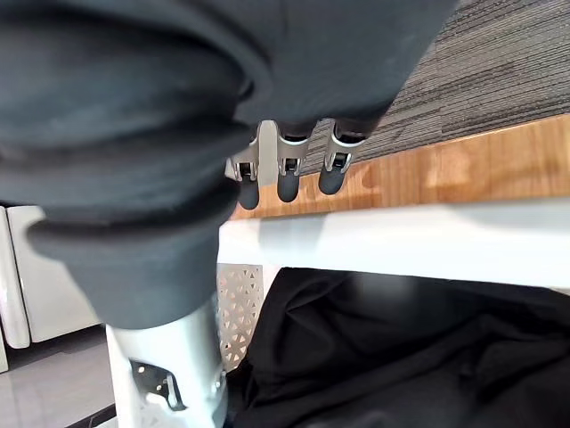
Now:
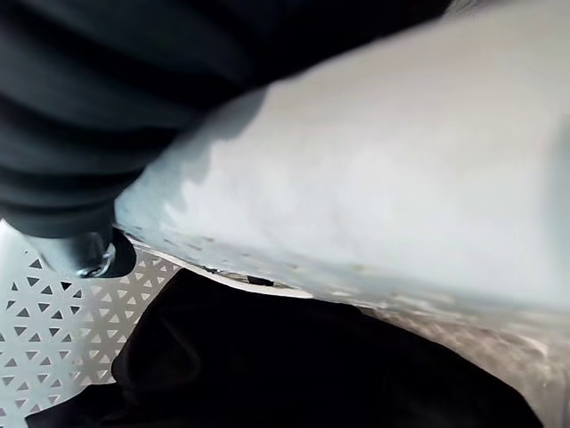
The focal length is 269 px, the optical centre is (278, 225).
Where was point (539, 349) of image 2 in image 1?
out of view
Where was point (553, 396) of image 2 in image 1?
out of view
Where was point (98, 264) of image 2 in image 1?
on the gripper
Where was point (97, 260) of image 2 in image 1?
on the gripper
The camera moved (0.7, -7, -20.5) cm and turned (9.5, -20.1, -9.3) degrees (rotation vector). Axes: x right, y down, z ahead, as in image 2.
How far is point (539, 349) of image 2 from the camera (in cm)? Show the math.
Match in image 1: out of view, so can't triangulate
Depth by eye ≈ 12.7 cm
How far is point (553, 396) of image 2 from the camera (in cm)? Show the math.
Match in image 1: out of view, so can't triangulate
Depth by eye ≈ 12.5 cm
